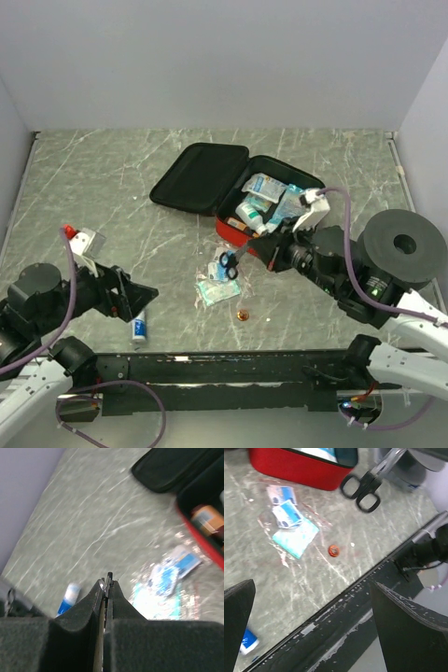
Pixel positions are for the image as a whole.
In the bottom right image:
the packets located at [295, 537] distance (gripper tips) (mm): 272
